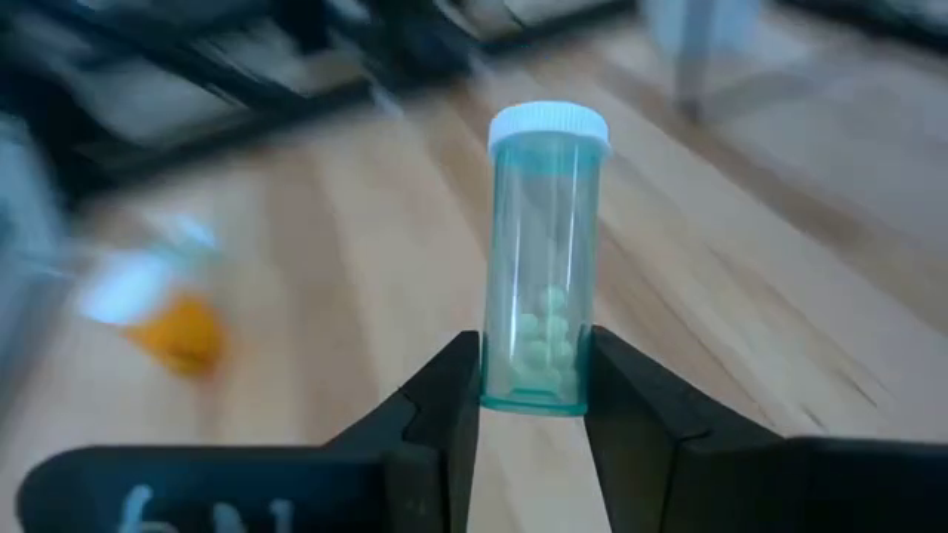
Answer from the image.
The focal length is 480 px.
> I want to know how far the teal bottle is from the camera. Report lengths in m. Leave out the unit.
0.103
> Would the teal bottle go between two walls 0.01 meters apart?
no
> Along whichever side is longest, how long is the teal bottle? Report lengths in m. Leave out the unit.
0.068
